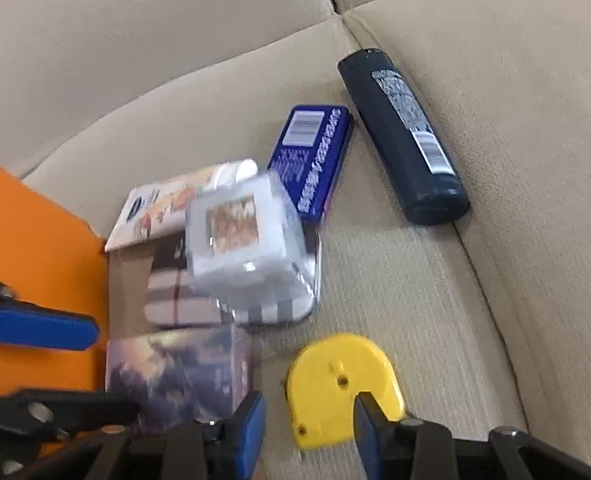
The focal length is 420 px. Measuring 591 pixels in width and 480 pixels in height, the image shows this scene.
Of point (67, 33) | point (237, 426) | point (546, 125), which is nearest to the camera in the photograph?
point (237, 426)

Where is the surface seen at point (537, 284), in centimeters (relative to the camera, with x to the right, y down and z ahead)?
(10.7, 1.7, 17.1)

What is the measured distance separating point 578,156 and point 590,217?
37 mm

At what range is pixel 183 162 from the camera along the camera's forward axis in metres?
0.302

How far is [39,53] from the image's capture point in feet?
1.204

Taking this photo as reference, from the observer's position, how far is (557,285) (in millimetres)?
167

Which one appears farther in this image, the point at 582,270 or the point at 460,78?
the point at 460,78

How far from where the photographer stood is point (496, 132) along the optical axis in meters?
0.216

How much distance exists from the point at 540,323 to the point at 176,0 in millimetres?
370

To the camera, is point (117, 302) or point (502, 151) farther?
point (117, 302)

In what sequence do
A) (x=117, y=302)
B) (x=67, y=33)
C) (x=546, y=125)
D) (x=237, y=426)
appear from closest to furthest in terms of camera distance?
(x=237, y=426)
(x=546, y=125)
(x=117, y=302)
(x=67, y=33)

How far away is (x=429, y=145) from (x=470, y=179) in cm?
2.9

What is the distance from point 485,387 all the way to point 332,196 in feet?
0.421

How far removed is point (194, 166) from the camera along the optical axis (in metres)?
0.295

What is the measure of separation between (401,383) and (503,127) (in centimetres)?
14.9

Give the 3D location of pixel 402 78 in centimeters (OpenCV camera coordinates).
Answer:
(6.7, -10.6, 26.1)

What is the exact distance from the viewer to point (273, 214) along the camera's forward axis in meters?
0.190

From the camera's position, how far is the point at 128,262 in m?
0.276

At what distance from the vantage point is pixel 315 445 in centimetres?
17.1

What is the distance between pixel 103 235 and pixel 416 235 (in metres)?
0.225

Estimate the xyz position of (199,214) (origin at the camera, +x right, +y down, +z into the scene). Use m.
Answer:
(-0.045, -0.012, 0.204)

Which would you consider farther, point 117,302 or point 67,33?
point 67,33

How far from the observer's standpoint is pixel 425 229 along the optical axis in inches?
8.13
